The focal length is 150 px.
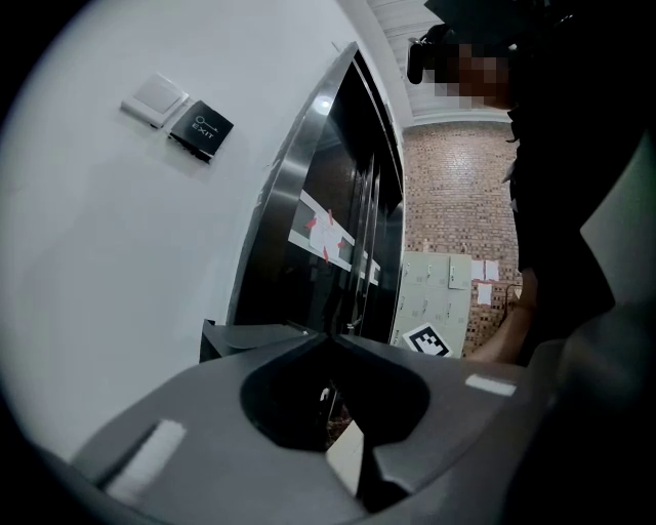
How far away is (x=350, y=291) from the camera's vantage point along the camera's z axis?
3.015 feet

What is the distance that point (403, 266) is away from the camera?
1817mm
